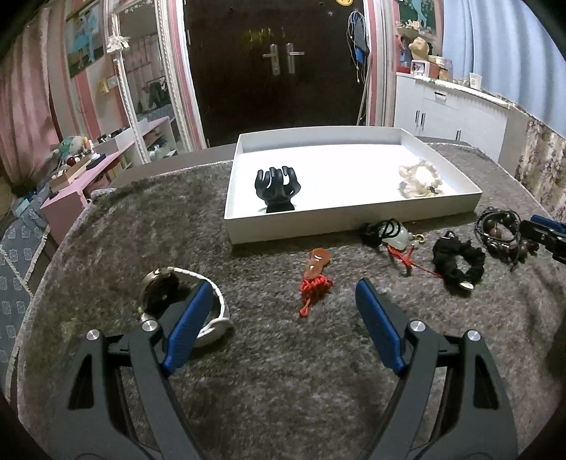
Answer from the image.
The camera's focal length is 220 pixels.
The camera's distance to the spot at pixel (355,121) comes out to 1.74 m.
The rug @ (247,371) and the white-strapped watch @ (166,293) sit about 0.09 m from each other.
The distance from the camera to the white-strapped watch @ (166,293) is 0.15 m.
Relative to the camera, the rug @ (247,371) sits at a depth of 0.12 m.
